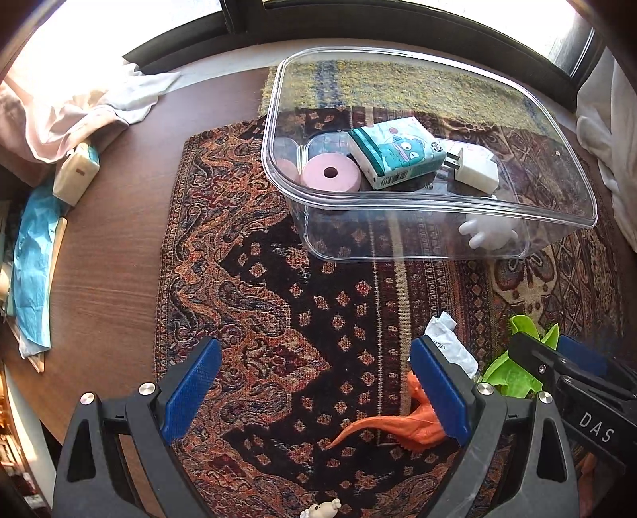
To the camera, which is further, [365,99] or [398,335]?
[365,99]

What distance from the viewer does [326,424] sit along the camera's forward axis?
15.8 cm

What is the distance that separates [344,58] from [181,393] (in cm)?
43.3

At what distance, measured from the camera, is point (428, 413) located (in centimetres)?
13.9

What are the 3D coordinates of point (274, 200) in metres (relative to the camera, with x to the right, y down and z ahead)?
(-0.036, -0.060, 0.211)

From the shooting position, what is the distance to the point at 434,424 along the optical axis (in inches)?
5.28

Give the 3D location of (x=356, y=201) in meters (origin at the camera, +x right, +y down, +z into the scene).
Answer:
(0.017, -0.027, 0.097)

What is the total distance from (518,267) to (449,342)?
0.401 ft

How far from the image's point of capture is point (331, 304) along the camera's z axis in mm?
186

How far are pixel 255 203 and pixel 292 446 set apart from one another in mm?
210

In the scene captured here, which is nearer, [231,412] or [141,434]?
[141,434]

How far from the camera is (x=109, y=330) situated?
192mm

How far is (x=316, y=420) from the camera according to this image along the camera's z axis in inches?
6.28

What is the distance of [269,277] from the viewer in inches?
7.56

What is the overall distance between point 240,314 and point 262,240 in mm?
64

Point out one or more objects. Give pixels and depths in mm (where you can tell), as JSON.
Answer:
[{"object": "clear container", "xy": [430, 199]}, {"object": "white sachet", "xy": [450, 342], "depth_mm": 156}, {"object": "orange dinosaur", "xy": [401, 426], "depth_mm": 138}, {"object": "tissue pack", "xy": [396, 153], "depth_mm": 187}]

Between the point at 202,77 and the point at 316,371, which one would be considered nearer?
the point at 316,371

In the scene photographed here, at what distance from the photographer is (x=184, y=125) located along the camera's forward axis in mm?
275
